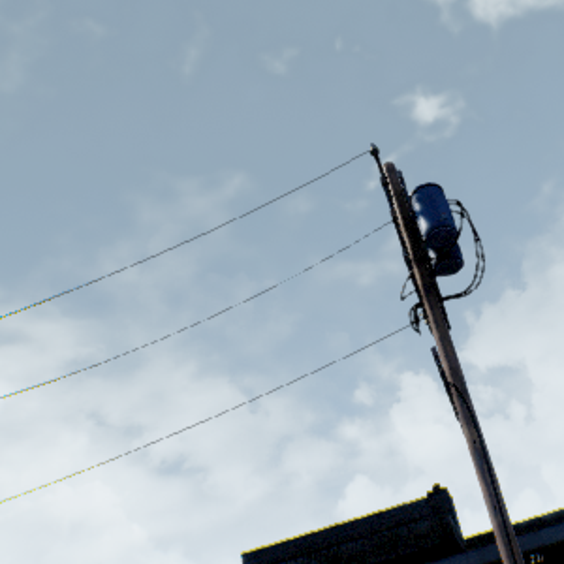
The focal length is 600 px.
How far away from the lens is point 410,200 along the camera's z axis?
864 cm

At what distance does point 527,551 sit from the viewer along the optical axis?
56.6 ft

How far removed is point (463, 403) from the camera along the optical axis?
734 cm

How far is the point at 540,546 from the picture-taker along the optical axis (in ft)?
52.2

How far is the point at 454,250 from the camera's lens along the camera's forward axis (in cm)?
872
